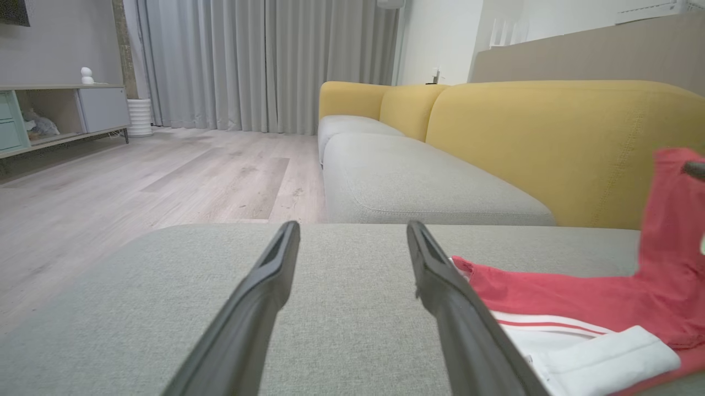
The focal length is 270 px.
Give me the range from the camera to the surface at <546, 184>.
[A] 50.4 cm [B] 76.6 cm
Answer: B
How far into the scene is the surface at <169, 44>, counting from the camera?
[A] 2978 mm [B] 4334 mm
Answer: A
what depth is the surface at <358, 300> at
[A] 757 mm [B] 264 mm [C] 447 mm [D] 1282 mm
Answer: B
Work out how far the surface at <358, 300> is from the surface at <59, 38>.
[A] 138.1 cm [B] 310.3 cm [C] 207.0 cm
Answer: B
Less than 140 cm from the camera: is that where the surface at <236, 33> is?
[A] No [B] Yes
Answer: A
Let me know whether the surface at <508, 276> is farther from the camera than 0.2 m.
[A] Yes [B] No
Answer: A
